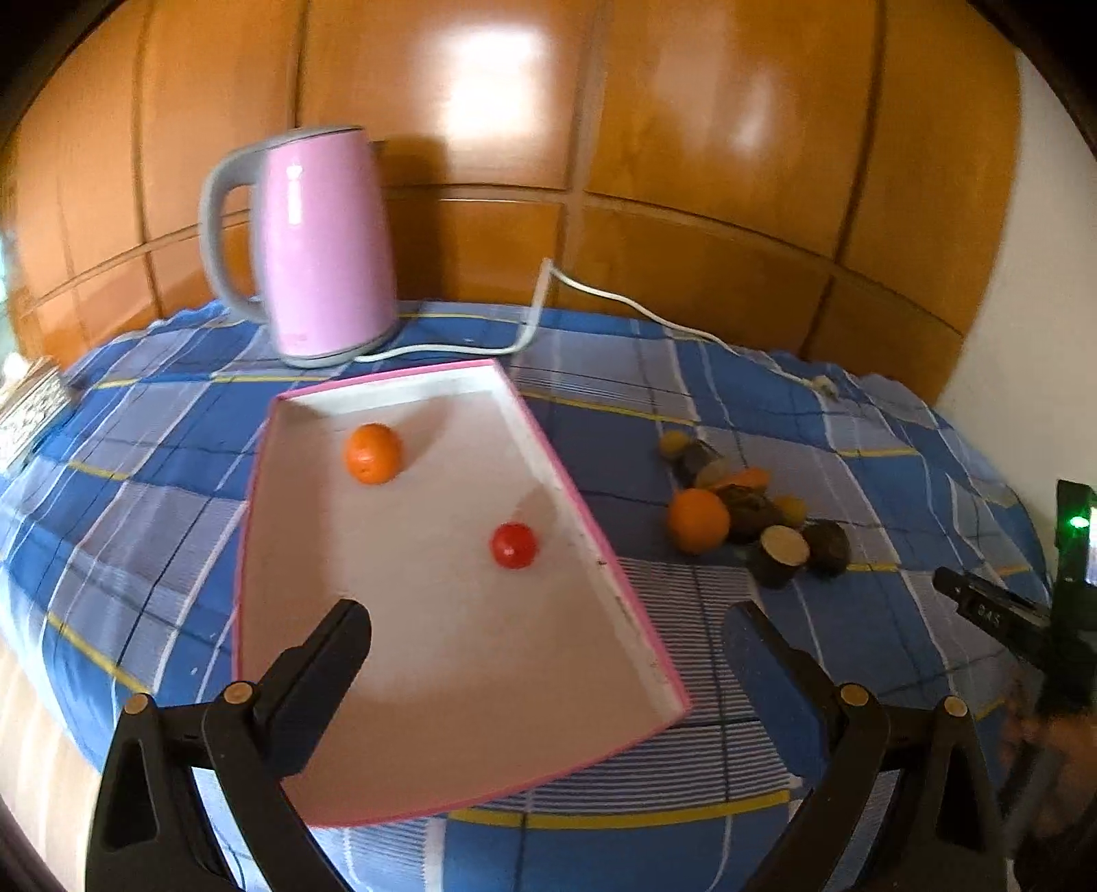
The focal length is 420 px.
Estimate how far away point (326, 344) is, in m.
0.353
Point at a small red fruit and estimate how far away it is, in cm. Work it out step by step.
Pixel: (512, 540)
Edges: (490, 545), (537, 545)
Size in pixels = 537 - 490 = 47 px
Real size ≈ 2.4 cm
Depth = focal length * real size / size in pixels = 420 * 2.4 / 47 = 21.4 cm
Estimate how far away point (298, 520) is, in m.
0.229
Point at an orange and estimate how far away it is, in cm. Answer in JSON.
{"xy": [698, 521], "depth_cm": 23.3}
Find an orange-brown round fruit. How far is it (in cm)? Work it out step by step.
Pixel: (371, 453)
Edges: (373, 423), (373, 484)
Size in pixels = 484 - 423 = 61 px
Real size ≈ 3.7 cm
Depth = focal length * real size / size in pixels = 420 * 3.7 / 61 = 25.5 cm
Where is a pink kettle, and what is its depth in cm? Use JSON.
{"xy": [321, 252], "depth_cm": 29.9}
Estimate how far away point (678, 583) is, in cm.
23.3
